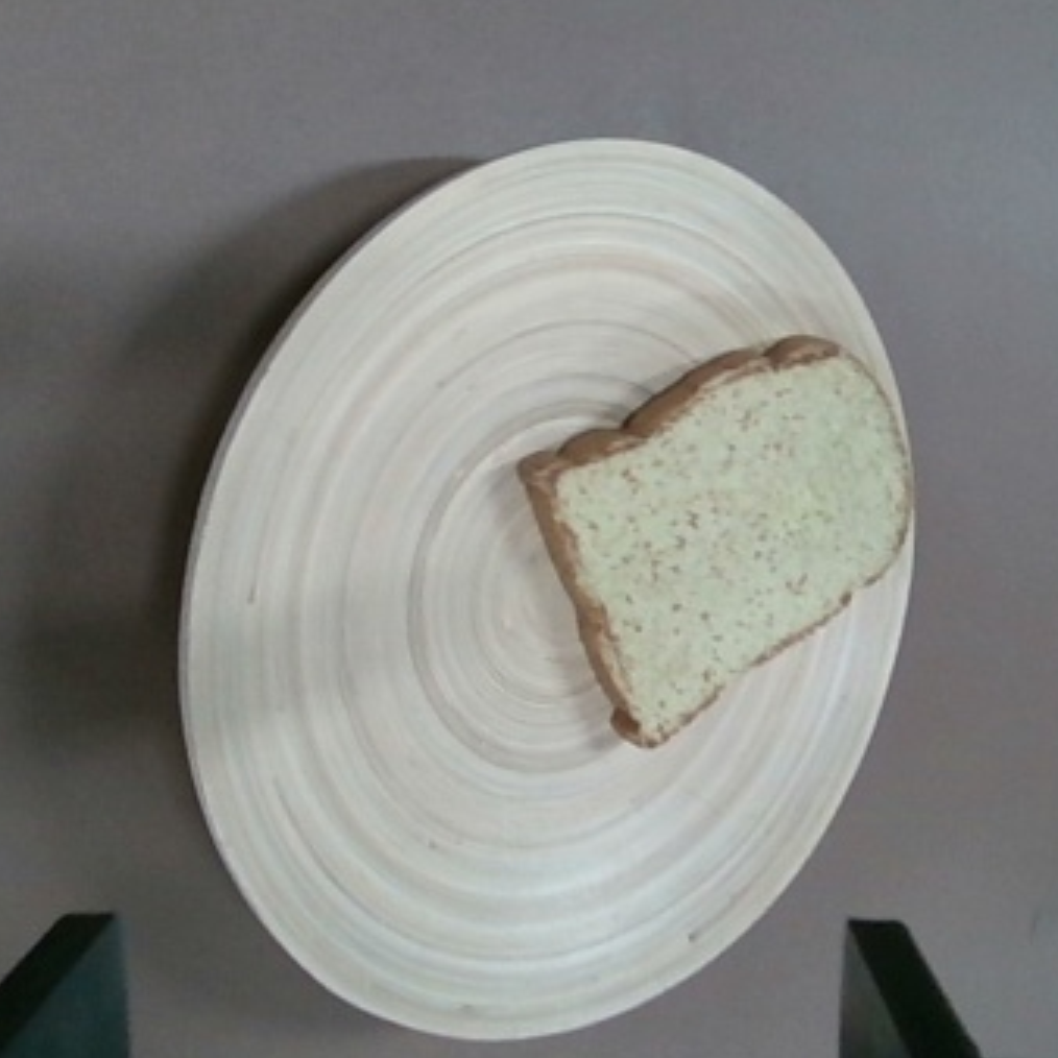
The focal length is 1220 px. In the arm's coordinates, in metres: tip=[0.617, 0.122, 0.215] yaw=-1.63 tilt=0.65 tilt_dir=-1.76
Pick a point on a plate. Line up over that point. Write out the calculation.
Plate: at (430, 809)
Going straight down, the gripper lands at: (54, 663)
Error right in the image ≈ 0.110 m
Error up in the image ≈ -0.067 m
Image right, in the arm's axes = (cos(yaw), sin(yaw)) = (cos(-1.63), sin(-1.63)) = (-0.059, -0.998)
Image up, in the arm's axes = (-sin(yaw), cos(yaw)) = (0.998, -0.059)
Move = error right · image right + error up · image up = 0.110 · (-0.059, -0.998) + (-0.067) · (0.998, -0.059) = (-0.073, -0.106) m
Goal = tip + move = (0.617, 0.122) + (-0.073, -0.106) = (0.544, 0.016) m
Length of the move = √((-0.073)² + (-0.106)²) = 0.129 m
Lined up before moving (within 0.02 m)? 0.129 ≥ 0.02, so no
